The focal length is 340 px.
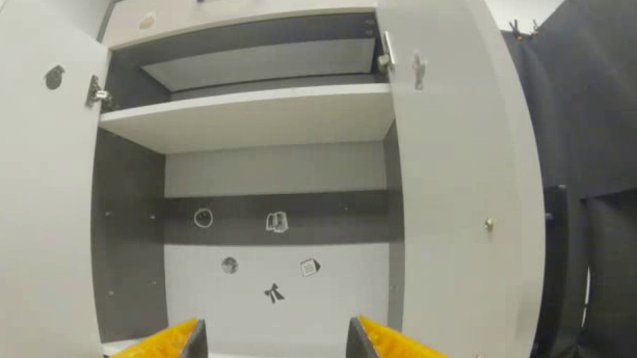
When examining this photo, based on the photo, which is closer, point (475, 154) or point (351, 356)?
point (351, 356)

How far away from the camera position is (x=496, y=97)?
15.4 cm

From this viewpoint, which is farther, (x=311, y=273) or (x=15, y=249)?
(x=311, y=273)

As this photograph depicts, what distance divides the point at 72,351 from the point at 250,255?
0.42 meters

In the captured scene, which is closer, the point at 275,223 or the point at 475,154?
the point at 475,154

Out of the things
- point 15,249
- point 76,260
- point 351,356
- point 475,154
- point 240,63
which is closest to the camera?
point 351,356

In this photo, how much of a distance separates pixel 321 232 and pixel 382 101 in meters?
0.35

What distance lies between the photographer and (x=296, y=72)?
0.64 metres

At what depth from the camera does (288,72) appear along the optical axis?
63.7cm

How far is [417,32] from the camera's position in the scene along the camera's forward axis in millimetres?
271

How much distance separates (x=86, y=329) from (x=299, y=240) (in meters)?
0.46

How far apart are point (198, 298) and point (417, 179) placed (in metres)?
0.57

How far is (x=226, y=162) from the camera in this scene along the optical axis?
2.296 ft

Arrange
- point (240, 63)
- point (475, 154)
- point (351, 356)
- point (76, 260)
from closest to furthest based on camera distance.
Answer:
1. point (351, 356)
2. point (475, 154)
3. point (76, 260)
4. point (240, 63)

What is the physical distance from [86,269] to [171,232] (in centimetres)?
26.8

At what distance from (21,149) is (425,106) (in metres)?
0.48

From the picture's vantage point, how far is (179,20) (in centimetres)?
44.5

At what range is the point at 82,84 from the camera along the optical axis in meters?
0.41

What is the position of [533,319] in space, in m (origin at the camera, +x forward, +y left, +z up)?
(0.126, -0.110, -0.075)

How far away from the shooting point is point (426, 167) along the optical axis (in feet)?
0.98

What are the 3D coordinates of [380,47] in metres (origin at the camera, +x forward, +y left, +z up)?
(0.517, -0.111, 0.252)

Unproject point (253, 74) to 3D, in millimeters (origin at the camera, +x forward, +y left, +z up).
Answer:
(632, 126, 242)

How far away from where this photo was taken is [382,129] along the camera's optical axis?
584 millimetres
